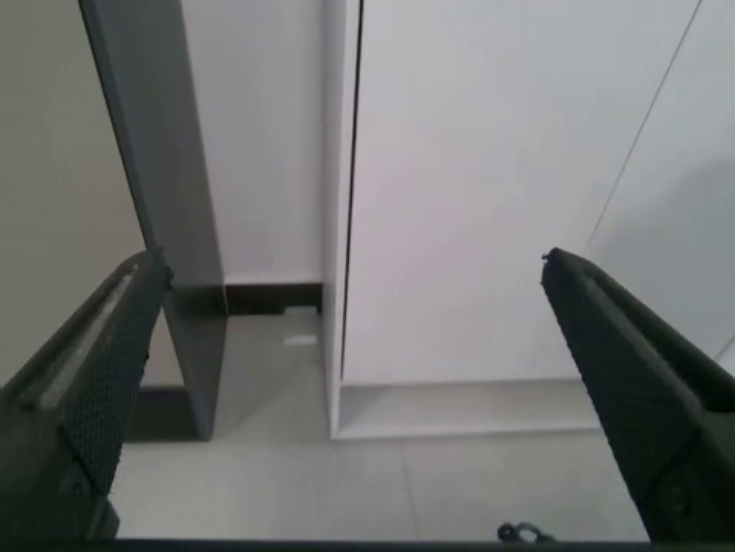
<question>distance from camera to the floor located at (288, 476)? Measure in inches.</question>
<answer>25.0 in.</answer>
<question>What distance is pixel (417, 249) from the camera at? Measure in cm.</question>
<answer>47.1 cm.</answer>
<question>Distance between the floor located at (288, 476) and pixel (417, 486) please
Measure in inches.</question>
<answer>6.5 in.</answer>
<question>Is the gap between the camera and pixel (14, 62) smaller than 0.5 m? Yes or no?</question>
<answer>Yes.</answer>
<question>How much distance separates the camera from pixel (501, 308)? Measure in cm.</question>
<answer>54.2 cm.</answer>
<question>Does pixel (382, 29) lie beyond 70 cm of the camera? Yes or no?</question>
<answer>No.</answer>
